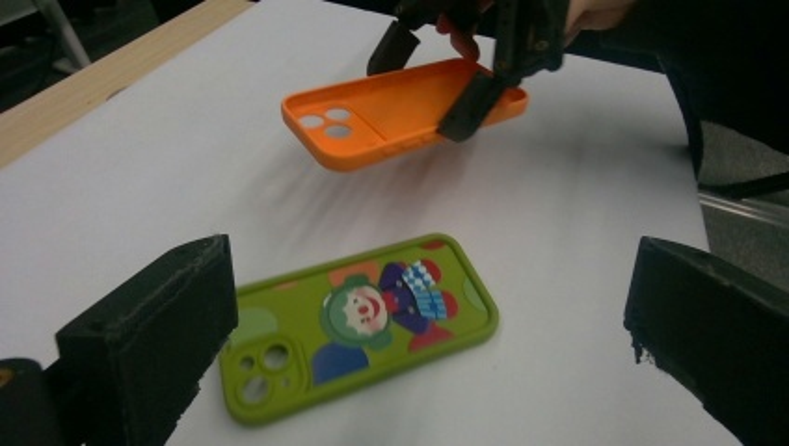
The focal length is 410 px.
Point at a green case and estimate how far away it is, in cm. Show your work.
Position in the image: (347, 320)
Opposite edges: (220, 367), (475, 273)
Size in pixels = √((475 - 220)² + (367 - 273)²) = 272 px
Real size ≈ 14.9 cm
Distance = focal length × real size / size in pixels = 410 × 14.9 / 272 = 22.5 cm
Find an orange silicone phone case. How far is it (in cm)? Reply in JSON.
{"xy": [363, 119], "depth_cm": 25.0}
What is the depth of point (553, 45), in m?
0.206
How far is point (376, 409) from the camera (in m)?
0.205
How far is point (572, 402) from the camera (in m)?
0.215
